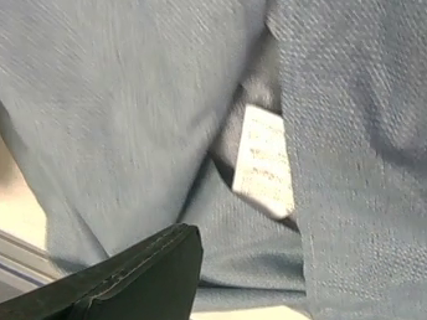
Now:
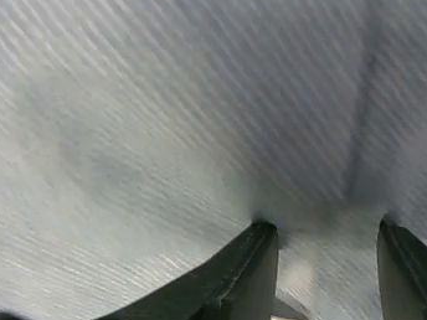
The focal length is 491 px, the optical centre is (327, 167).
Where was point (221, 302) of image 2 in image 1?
on the gripper
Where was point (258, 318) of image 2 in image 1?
on the gripper
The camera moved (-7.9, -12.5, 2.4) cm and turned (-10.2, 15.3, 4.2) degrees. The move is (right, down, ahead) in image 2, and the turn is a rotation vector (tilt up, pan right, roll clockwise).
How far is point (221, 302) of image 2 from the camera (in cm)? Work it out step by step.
Match in image 1: it moves with the camera, so can't triangulate
Depth by eye: about 8.4 cm
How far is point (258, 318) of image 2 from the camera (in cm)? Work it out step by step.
Match in image 1: it moves with the camera, so can't triangulate
Depth by eye: about 11.5 cm
